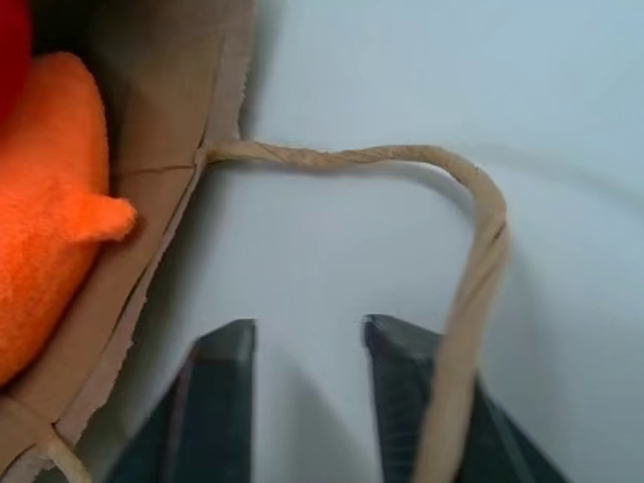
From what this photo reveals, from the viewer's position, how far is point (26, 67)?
126 millimetres

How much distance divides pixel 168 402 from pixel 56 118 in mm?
85

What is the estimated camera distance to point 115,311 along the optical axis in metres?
0.13

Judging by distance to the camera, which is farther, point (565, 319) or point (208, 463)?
point (565, 319)

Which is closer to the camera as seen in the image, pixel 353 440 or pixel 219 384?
pixel 219 384

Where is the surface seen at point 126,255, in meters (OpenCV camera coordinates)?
(-0.043, 0.003, 0.134)

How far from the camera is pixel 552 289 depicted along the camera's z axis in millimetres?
109

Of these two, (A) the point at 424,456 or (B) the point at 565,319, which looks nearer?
(A) the point at 424,456

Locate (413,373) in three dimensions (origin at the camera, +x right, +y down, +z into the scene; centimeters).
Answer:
(1.1, 1.5, 7.4)

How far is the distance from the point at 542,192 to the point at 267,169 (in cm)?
6.5

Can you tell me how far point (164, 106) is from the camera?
0.14 metres

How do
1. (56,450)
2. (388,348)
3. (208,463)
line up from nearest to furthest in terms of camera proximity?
(208,463) → (388,348) → (56,450)

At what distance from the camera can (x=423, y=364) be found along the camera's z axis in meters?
0.07

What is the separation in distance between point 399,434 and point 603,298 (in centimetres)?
5.0

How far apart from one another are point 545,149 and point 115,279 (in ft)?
0.29

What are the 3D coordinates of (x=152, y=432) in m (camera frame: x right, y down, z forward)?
(-0.019, 0.021, 0.067)

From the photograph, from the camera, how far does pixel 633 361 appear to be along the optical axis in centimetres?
10.1

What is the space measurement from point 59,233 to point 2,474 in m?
0.05

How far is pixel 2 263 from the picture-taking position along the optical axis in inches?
4.78

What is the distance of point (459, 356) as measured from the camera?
0.242ft

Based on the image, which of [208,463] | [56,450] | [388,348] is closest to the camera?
[208,463]

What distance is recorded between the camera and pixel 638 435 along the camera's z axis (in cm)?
9.7

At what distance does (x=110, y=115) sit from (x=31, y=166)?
0.096 feet
